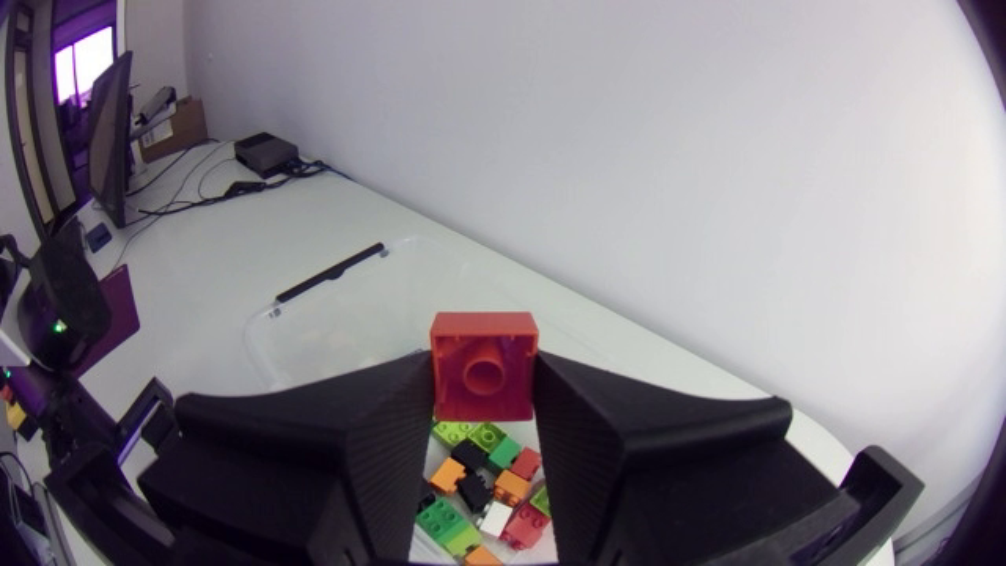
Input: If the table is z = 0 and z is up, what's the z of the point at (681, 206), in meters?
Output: 0.200
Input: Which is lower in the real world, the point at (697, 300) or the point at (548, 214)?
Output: point at (697, 300)
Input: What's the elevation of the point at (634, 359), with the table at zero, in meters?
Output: 0.000
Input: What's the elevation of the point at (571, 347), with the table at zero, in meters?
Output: 0.169
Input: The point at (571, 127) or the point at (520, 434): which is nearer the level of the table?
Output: point at (520, 434)
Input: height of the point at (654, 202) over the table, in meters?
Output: 0.189
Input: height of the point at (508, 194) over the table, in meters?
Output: 0.108
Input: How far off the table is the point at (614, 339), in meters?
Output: 0.000
